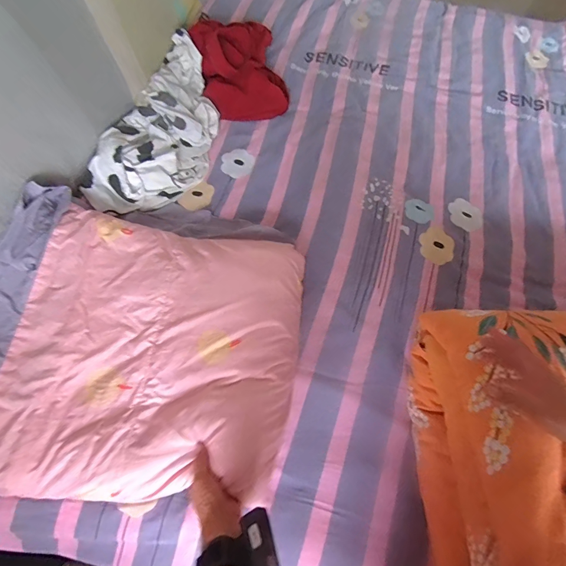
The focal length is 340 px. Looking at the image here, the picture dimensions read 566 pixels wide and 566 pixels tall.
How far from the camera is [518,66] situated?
1025 mm

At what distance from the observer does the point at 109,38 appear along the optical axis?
0.71 metres

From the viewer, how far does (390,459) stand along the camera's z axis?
60.9cm

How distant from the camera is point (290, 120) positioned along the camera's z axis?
0.91m

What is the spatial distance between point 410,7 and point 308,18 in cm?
33.6

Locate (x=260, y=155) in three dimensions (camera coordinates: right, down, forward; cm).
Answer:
(-5.5, -32.0, 86.3)

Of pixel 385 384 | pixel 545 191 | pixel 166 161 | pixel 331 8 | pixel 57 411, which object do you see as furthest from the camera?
pixel 331 8

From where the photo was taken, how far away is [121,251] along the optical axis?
648 mm

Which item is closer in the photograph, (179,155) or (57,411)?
(57,411)

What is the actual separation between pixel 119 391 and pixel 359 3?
1.28m

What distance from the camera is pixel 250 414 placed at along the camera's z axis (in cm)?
53.3

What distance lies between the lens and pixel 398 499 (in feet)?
1.94

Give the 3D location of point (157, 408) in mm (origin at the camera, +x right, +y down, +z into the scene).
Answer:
(-198, 198, 543)

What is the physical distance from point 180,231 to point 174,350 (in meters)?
0.27

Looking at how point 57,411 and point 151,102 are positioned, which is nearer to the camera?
point 57,411

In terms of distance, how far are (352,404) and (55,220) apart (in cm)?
64.0

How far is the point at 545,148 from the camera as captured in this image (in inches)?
35.61

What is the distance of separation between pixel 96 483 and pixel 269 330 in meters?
0.34

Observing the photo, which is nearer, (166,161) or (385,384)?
(385,384)

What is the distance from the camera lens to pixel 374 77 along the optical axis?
100.3 centimetres

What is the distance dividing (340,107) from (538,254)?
2.031ft

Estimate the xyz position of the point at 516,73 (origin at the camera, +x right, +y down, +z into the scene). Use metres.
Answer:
(0.689, -0.618, 1.015)

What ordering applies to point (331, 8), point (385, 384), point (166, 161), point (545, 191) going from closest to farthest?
point (385, 384) < point (166, 161) < point (545, 191) < point (331, 8)
